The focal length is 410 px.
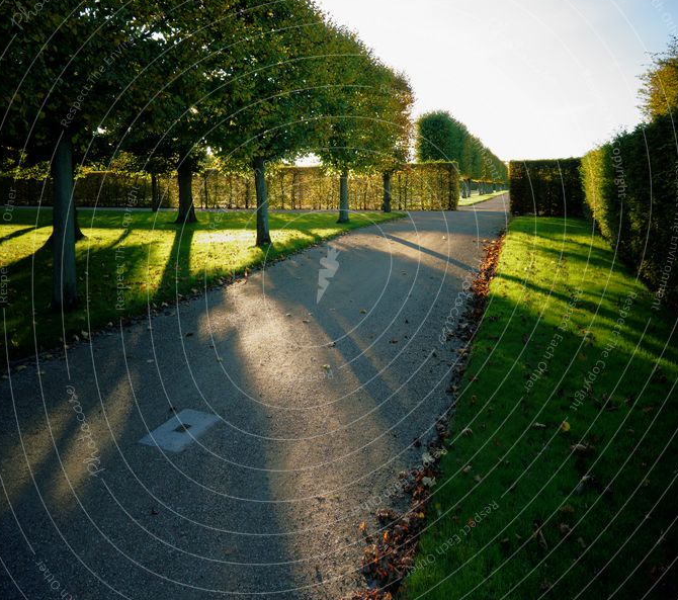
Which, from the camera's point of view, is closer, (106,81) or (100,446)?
(100,446)

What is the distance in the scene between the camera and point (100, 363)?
26.2ft

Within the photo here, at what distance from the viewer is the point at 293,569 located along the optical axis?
149 inches

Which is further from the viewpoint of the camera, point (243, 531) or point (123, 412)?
point (123, 412)

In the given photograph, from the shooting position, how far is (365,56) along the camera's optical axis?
2707 centimetres

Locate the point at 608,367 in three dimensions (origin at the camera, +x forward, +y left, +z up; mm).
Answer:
(7032, -4476, -1128)

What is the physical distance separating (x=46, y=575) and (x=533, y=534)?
4.57 metres

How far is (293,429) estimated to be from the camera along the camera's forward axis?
6.05 meters

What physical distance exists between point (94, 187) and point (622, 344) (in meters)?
52.7

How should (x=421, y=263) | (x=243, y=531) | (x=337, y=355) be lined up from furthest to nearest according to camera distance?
1. (x=421, y=263)
2. (x=337, y=355)
3. (x=243, y=531)

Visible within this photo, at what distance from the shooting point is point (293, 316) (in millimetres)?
10623

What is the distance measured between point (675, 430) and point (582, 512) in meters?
2.15

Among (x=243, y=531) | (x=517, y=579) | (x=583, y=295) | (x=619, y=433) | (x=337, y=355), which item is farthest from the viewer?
(x=583, y=295)

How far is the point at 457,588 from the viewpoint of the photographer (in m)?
3.53

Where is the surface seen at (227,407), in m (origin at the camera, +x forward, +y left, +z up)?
(6.59, 1.80, -1.72)

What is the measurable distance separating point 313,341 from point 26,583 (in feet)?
20.1

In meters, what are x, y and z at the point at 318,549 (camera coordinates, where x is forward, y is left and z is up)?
(4.02, 0.21, -2.44)

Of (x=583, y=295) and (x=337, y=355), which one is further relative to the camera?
(x=583, y=295)

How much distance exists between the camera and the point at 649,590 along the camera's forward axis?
3429 mm

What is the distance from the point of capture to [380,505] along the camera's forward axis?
459 centimetres

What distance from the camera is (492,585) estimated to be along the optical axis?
354cm

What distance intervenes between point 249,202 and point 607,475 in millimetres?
40041

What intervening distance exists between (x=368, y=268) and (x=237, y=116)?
7147 millimetres
